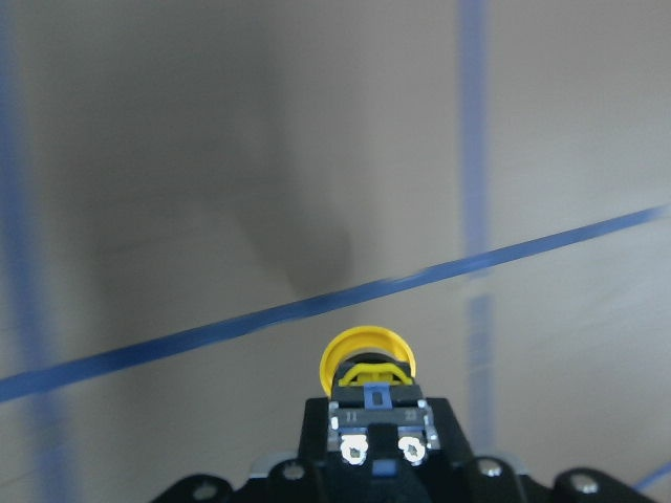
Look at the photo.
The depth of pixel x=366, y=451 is 5 inches.
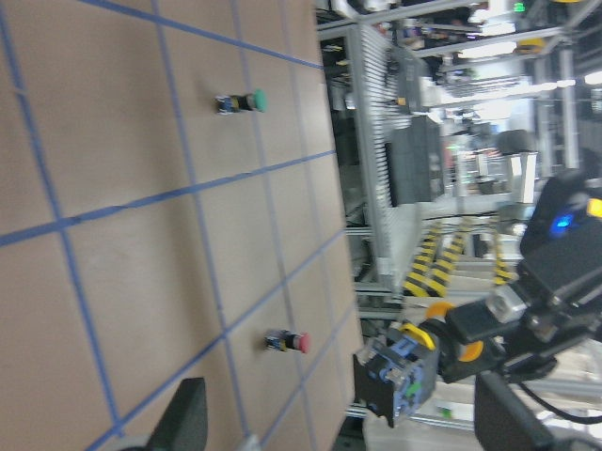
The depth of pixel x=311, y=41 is 46 inches.
